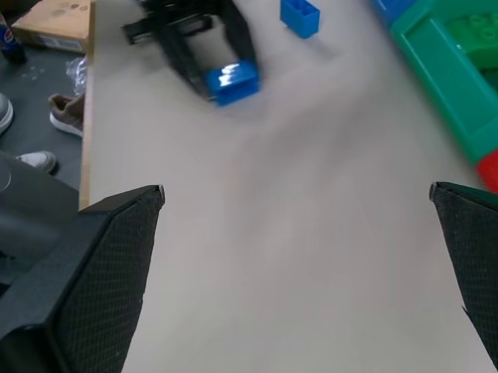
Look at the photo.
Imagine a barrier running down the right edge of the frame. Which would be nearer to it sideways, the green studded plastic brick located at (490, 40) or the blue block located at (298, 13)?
the green studded plastic brick

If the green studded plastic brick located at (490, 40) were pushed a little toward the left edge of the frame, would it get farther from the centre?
no

